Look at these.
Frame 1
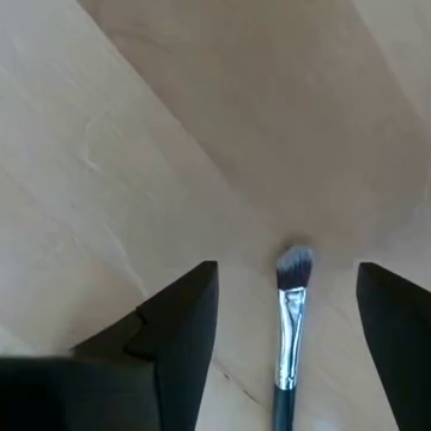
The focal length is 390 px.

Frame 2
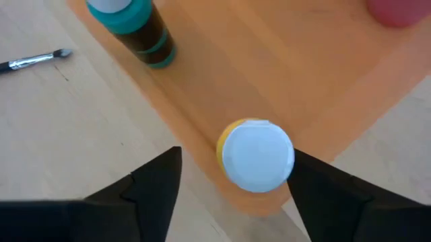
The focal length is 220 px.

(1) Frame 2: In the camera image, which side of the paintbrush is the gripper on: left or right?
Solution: Right
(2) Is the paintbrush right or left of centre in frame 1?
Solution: Right
